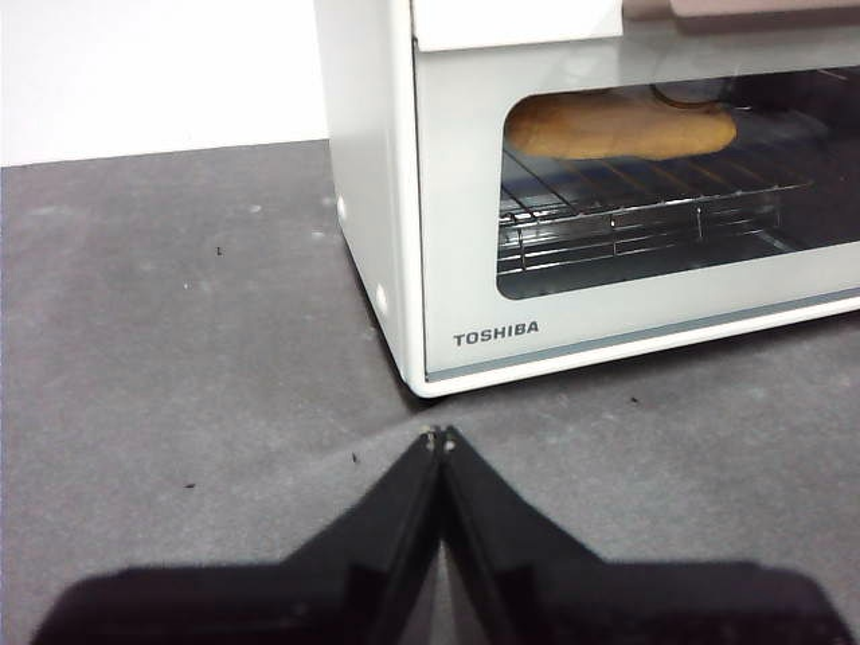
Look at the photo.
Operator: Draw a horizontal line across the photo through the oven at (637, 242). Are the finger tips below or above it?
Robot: Below.
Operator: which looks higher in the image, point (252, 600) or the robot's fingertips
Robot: The robot's fingertips.
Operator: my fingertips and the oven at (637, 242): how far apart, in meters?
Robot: About 0.320 meters.
